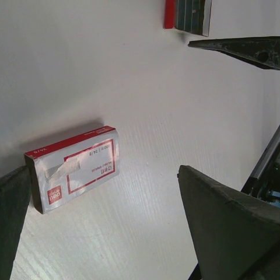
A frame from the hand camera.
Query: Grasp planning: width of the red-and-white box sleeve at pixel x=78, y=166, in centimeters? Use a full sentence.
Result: The span of the red-and-white box sleeve at pixel x=78, y=166 from edge to edge is 3.8 centimeters.
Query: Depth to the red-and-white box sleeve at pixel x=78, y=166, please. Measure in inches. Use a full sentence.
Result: The red-and-white box sleeve at pixel x=78, y=166 lies at roughly 6.4 inches from the camera.
